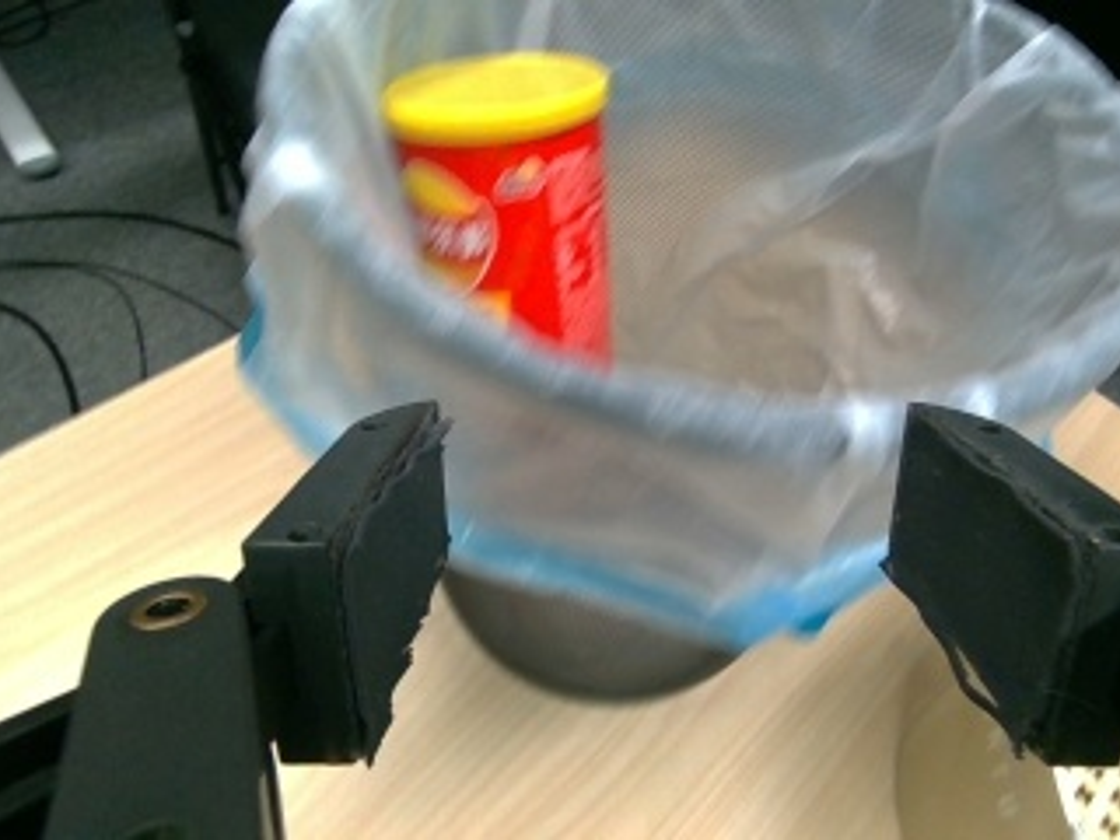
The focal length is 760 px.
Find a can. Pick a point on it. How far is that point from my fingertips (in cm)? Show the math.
Where the fingertips would meet: pixel (673, 470), depth ≈ 11.4 cm
Can: pixel (491, 117), depth ≈ 23.5 cm
Forward = object depth - fingertip depth = 23.5 - 11.4 = 12.1 cm
Right of the fingertips ≈ -4.6 cm
Down from the fingertips ≈ -10.1 cm
Total distance = sqrt(forward^2 + right^2 + down^2) = sqrt(12.1^2 + (-4.6)^2 + (-10.1)^2) = 16.4 cm
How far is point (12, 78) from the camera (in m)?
1.62
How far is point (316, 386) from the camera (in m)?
0.20
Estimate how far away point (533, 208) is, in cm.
25.5
